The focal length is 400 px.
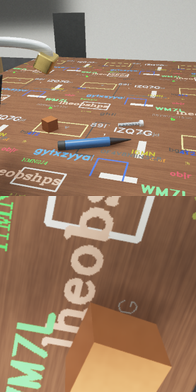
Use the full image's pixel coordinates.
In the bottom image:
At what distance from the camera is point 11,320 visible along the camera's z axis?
20.4cm

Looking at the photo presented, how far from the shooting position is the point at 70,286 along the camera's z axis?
198 millimetres

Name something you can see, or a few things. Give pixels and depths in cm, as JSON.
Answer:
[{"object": "cube", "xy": [114, 364], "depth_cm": 17.6}]

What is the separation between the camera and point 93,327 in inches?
7.13

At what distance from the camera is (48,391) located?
227 millimetres

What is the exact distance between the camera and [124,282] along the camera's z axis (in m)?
0.199

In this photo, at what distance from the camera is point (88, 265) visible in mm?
193

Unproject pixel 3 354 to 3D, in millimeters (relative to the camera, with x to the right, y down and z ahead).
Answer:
(-52, 33, 213)

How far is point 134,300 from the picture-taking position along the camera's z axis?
0.667 feet

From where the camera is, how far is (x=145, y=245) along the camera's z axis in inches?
7.51
